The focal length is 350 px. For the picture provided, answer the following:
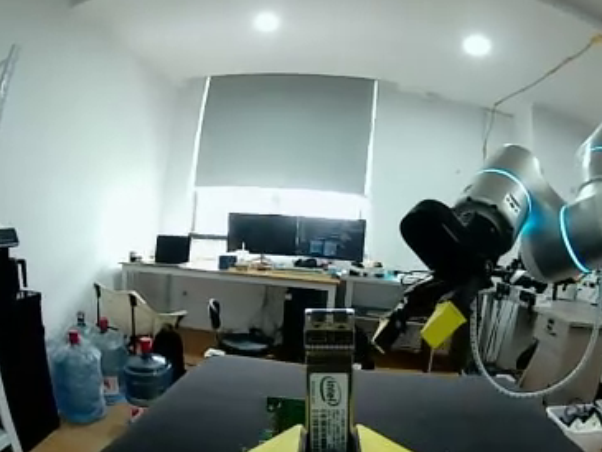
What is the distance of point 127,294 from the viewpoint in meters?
1.857

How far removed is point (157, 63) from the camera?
283.0cm

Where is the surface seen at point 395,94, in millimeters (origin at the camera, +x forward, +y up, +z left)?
(3070, 1283, -852)

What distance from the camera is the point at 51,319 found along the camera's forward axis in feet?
5.750

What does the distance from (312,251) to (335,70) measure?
5.527ft

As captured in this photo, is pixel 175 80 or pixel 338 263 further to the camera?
pixel 175 80

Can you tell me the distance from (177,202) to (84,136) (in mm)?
1309

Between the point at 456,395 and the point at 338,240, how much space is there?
2375 millimetres

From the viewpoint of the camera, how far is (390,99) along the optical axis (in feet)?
10.081

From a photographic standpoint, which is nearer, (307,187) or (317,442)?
(317,442)

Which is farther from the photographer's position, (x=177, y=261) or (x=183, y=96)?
(x=183, y=96)

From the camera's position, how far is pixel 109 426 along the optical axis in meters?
1.399

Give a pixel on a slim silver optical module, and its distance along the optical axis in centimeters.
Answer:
[329,391], 10.3 centimeters

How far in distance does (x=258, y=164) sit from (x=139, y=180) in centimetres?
108.0

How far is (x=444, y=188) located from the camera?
2972mm

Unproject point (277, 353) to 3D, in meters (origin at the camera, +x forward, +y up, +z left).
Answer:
(2.608, -1.002, 0.192)

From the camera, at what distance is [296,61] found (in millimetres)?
2887

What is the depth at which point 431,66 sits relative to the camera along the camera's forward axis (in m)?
2.604
